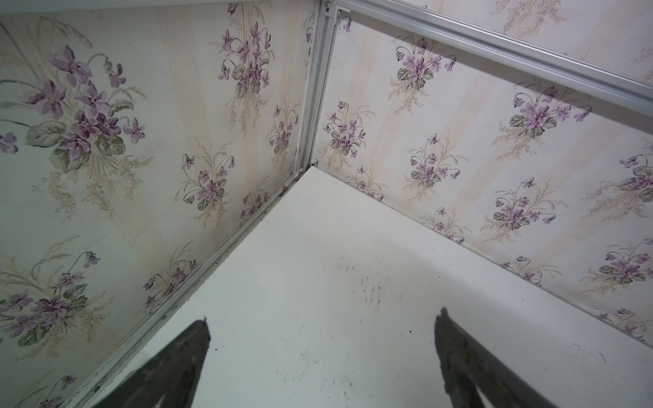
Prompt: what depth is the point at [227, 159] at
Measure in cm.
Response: 40.6 centimetres

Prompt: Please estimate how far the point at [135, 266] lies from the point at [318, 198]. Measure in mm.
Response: 381 millimetres

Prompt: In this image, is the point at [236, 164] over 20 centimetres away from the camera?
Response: Yes

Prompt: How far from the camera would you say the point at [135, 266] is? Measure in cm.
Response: 33.2 centimetres

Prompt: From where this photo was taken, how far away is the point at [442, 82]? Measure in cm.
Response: 45.2 centimetres

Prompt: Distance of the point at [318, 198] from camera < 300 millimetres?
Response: No

